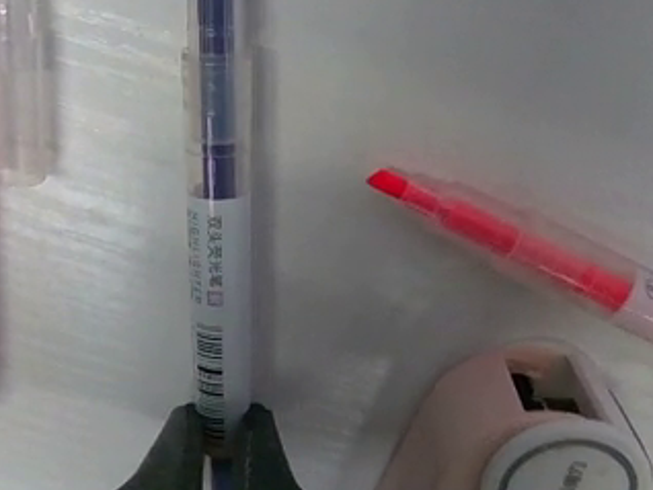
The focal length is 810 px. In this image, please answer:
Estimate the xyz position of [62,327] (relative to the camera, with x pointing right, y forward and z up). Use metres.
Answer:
(-0.048, 0.142, -0.015)

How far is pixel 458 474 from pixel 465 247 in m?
0.04

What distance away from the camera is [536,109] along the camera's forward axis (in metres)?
0.13

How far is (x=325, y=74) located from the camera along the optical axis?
127mm

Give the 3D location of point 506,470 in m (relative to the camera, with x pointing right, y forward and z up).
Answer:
(0.028, 0.125, -0.035)

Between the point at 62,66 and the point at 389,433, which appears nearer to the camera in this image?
the point at 62,66

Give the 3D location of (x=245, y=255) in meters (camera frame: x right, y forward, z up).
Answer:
(-0.013, 0.129, -0.002)

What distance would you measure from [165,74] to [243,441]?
5.8cm

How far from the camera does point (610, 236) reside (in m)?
0.14

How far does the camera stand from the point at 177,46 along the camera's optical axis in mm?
124

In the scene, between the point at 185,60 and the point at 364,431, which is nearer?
the point at 185,60

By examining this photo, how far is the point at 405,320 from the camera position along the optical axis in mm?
144

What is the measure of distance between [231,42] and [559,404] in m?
0.08

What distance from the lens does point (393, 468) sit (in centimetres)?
15.0

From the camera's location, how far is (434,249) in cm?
13.9

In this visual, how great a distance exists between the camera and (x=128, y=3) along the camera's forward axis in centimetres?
12.2

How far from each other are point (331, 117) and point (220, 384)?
0.153 ft

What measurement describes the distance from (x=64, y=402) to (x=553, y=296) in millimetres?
91

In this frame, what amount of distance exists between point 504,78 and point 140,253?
6.5 cm

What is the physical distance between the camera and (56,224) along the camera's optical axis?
13.5cm

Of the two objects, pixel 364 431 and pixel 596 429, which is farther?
pixel 364 431
